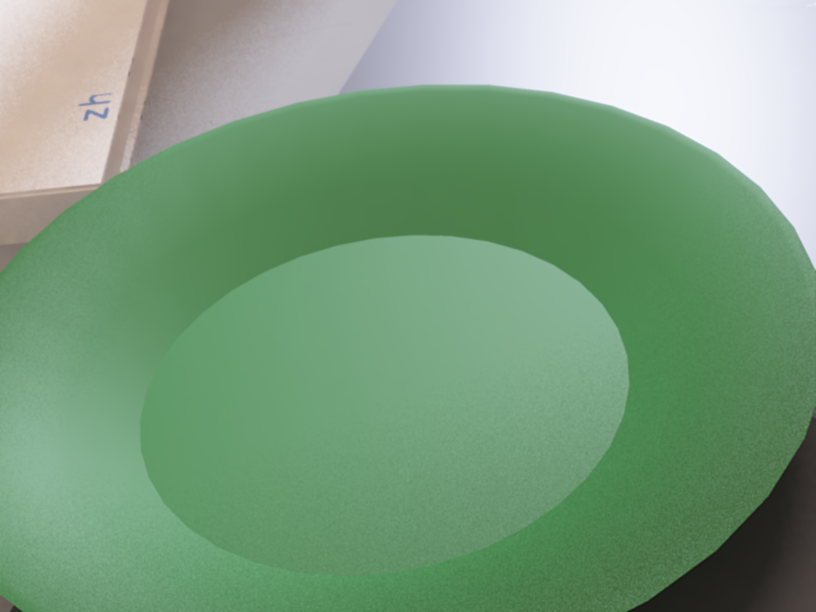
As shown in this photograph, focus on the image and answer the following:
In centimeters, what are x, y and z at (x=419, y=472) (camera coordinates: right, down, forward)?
(0.2, 3.2, 35.8)

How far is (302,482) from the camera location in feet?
1.181

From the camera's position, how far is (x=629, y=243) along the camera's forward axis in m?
0.394

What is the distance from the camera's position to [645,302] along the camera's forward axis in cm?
38.2

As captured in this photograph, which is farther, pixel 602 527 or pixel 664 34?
pixel 664 34

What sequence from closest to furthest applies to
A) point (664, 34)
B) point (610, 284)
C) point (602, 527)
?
point (602, 527) < point (610, 284) < point (664, 34)

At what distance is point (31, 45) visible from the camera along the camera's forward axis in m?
0.487

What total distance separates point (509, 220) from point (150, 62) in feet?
0.445

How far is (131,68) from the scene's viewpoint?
0.482 metres

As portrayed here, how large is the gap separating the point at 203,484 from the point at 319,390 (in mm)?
33

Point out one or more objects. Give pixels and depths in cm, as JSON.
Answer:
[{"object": "plate", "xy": [400, 363], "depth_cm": 38.3}]

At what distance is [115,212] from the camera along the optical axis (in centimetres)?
41.7

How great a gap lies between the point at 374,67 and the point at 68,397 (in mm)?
143

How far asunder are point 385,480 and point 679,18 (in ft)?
0.585

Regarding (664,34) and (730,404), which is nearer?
(730,404)

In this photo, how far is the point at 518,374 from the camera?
0.375 m

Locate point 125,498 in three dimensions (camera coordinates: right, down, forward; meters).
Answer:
(-0.055, 0.038, 0.359)

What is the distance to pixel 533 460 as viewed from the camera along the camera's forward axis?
0.356 meters
